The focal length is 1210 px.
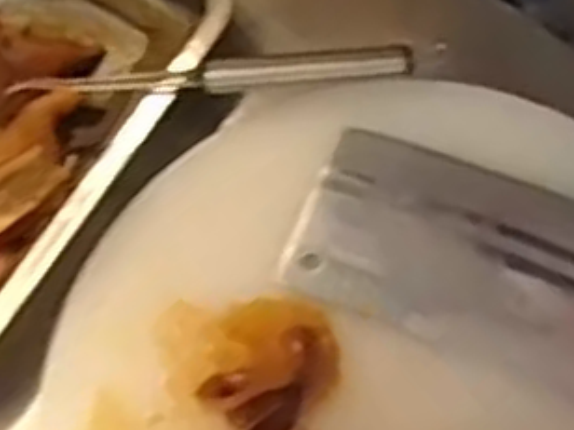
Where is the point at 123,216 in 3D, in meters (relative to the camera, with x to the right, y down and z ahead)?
(-0.088, 0.001, 0.675)

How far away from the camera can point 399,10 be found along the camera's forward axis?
0.736 m

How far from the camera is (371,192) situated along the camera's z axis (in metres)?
0.660

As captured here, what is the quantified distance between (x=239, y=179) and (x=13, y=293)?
133mm

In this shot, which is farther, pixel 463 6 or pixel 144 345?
pixel 463 6

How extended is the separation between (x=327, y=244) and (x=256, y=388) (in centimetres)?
9.3

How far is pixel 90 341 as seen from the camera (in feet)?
2.172

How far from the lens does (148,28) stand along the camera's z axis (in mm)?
735

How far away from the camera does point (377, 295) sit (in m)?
0.646

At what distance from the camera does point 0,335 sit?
2.177 feet

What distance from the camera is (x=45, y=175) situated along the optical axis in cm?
68.9

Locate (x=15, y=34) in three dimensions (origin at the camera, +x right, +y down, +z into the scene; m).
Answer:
(-0.158, -0.106, 0.736)

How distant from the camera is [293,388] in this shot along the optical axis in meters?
0.612

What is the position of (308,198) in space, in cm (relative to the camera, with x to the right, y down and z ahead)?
(1.2, -0.9, 66.8)

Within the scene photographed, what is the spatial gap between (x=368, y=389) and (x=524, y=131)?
0.531 ft

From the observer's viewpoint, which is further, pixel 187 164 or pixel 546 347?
pixel 187 164

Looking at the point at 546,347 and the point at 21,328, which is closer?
the point at 546,347

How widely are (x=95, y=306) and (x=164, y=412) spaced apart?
0.071 m

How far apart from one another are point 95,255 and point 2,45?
0.480ft

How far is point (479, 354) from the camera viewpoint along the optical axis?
626 mm

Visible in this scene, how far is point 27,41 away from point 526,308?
0.333 m
